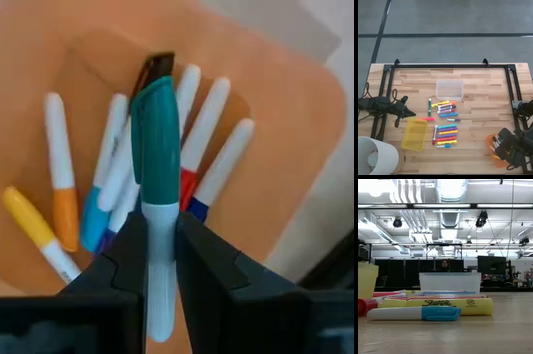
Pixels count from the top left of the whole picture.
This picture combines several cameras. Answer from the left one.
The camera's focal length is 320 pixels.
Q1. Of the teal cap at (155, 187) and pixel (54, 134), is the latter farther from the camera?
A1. Yes.

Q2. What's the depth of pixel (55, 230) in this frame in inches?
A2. 7.1 in.

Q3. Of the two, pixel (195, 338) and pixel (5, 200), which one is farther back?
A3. Pixel (5, 200).

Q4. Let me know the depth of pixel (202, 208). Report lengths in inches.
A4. 7.1 in.

